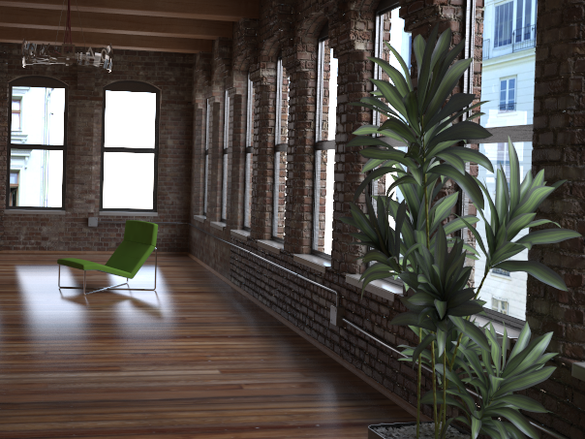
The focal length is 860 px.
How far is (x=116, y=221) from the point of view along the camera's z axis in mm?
13840

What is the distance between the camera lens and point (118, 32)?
10587 mm

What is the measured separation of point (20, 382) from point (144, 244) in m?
4.44

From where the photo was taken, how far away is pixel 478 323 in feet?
14.1

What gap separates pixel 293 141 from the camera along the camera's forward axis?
8084mm

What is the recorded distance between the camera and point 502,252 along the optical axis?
11.8ft

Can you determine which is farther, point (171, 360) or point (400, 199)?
point (171, 360)

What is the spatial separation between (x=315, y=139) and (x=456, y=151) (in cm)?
444

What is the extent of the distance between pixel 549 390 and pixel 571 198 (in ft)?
2.85

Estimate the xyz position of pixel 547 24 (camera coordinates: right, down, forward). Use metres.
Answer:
(1.17, -0.90, 3.99)

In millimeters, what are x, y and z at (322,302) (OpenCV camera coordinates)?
(241, 689, 7182)

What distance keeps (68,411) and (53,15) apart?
6441mm

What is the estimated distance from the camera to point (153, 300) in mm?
9282

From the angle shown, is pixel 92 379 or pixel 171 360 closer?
pixel 92 379

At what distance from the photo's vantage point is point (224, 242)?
1130 cm

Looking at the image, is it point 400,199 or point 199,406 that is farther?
point 400,199

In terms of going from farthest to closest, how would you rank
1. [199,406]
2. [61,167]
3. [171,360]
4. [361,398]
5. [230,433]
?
[61,167] > [171,360] > [361,398] > [199,406] > [230,433]

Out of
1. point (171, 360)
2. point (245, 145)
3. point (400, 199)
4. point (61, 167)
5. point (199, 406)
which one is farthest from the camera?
point (61, 167)

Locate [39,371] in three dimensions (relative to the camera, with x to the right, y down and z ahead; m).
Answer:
(-1.78, 1.07, 5.99)

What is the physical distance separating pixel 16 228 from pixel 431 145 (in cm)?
1109

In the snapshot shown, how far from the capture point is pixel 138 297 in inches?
374

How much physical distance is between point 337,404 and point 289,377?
2.35 ft

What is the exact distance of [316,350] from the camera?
7106 millimetres
